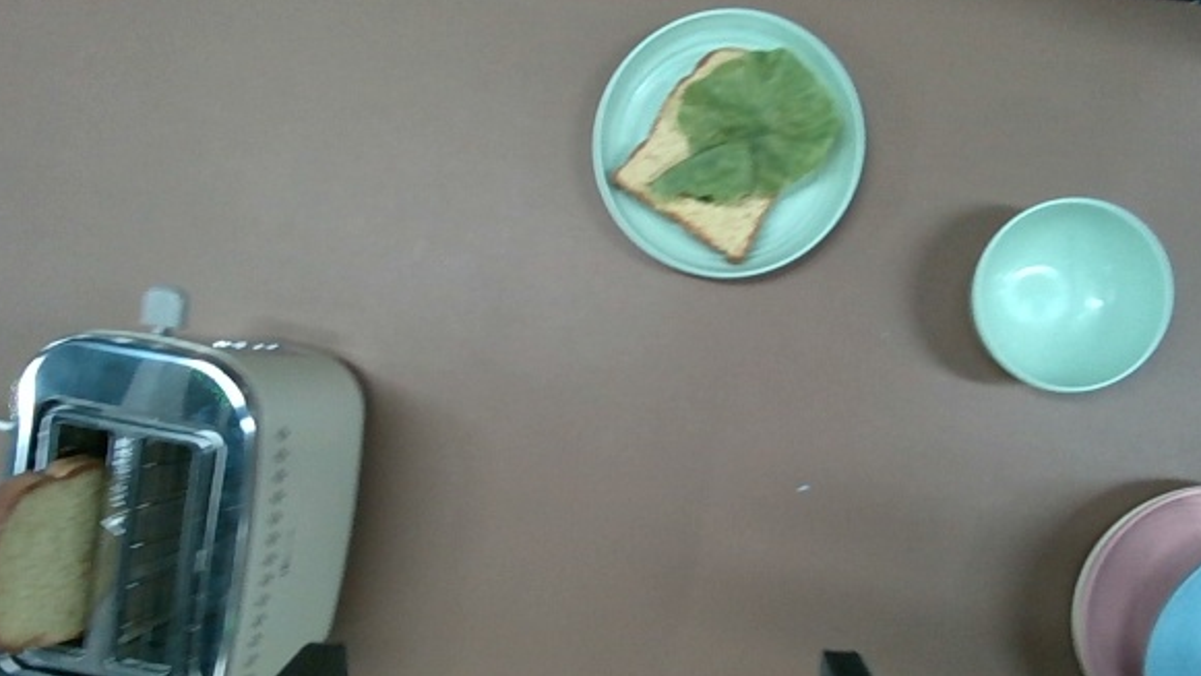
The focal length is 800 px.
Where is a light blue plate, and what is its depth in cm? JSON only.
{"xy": [809, 207], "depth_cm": 60.5}
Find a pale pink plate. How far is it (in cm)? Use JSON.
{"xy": [1168, 536], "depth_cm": 57.4}
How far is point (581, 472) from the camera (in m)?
0.631
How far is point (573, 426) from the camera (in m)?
0.631
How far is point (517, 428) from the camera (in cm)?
63.4
